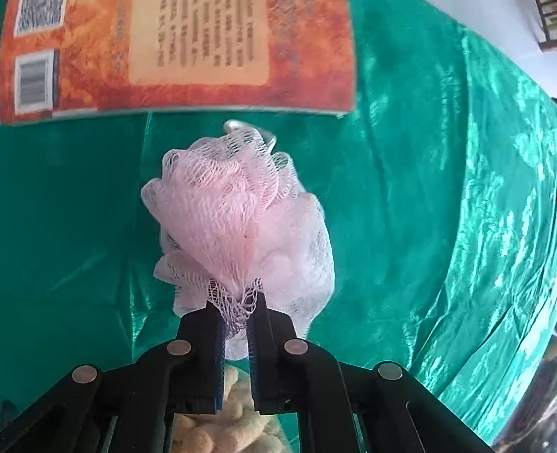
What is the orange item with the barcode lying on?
A shiny teal surface
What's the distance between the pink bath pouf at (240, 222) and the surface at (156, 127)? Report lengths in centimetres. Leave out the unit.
7.7
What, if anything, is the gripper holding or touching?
It is touching a pale pink mesh pouf, which is gathered between its fingertips.
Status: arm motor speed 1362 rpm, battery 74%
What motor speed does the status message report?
1362 rpm
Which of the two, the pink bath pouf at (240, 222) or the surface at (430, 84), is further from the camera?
surface at (430, 84)
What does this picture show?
A black gripper is at a pale pink mesh pouf on a shiny teal surface, with an orange printed item bearing a barcode above it and a beige lumpy object below.
